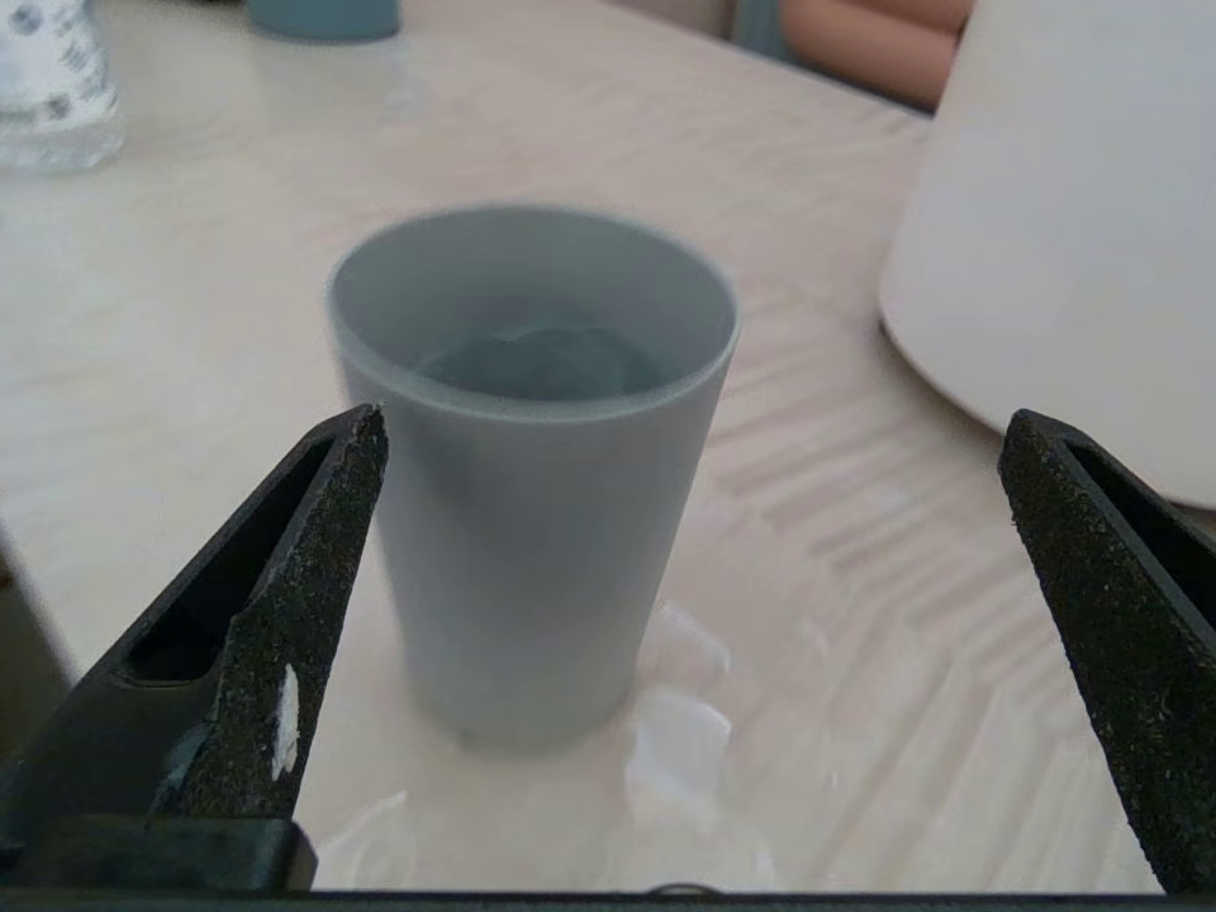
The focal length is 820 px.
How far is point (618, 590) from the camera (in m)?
0.165
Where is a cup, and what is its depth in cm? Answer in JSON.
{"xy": [540, 324], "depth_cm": 18.4}
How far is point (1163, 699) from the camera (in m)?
0.078
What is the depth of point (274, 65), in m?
0.581
